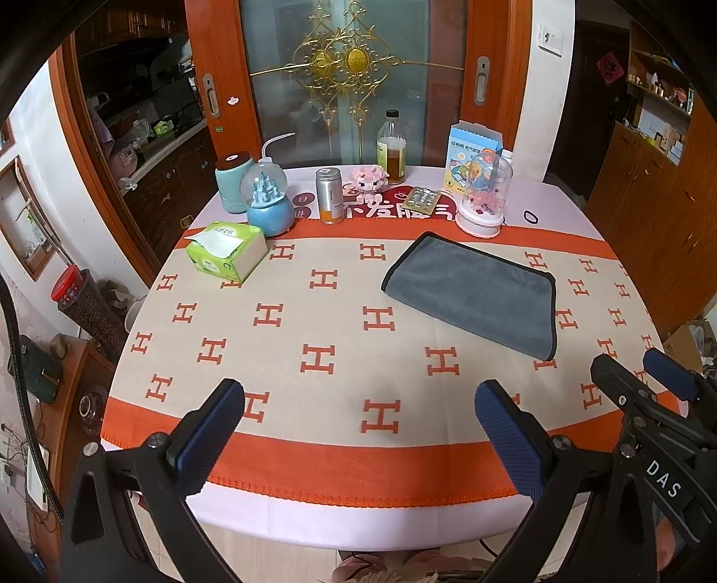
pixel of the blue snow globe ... column 269, row 202
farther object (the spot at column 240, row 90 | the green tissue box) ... spot at column 240, row 90
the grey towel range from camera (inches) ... 17
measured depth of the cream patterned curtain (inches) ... Not visible
